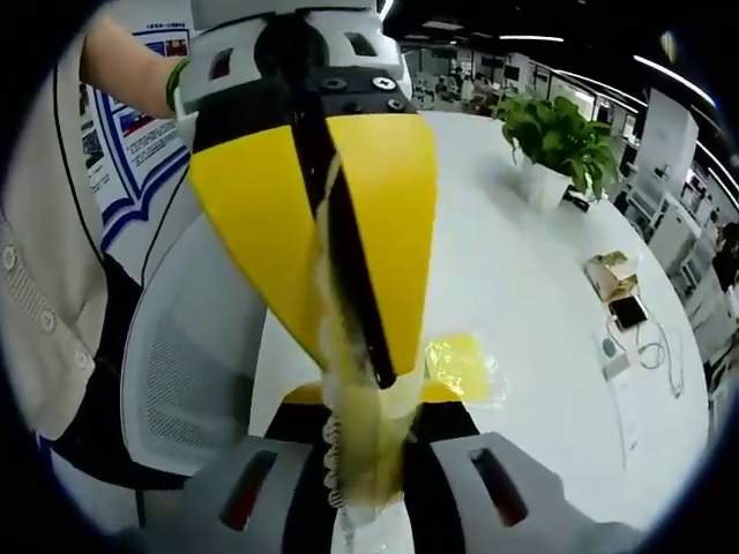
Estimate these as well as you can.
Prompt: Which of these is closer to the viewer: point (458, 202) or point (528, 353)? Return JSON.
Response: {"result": "point (528, 353)"}

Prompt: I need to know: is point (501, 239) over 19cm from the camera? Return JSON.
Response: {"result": true}

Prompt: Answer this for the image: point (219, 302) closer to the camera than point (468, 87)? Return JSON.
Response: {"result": true}

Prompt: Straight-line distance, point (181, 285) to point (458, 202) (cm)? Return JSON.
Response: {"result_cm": 60.5}

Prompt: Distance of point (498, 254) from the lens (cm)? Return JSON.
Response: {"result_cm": 43.7}

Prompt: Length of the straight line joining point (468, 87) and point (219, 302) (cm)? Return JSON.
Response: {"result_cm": 598.1}

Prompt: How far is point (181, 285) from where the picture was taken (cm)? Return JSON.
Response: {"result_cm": 27.4}

